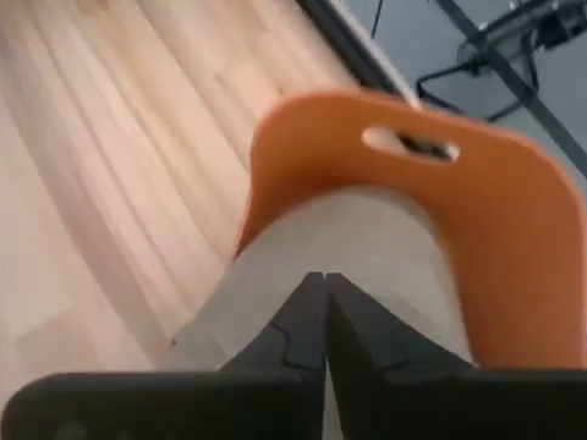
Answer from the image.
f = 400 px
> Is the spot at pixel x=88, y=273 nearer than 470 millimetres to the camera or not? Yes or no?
yes
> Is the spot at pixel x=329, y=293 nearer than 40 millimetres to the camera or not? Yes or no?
no
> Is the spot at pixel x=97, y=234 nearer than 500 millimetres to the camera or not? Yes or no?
yes
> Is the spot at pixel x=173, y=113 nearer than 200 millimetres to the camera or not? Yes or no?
no
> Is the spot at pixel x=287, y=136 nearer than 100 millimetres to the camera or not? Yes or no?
no
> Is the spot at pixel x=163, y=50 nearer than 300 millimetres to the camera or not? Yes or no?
no
